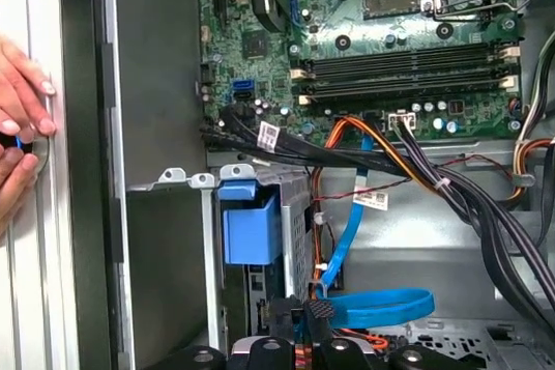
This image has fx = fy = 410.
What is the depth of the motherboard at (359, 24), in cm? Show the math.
Actual span ≈ 24.6 cm
Opposite edges: (201, 24), (521, 24)
Span in the image = 521 − 201 = 320 px
Distance = focal length × actual span / span in the image = 410 × 24.6 / 320 = 31.5 cm
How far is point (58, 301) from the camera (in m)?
0.413
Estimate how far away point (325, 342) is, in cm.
11.7
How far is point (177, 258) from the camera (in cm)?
29.4
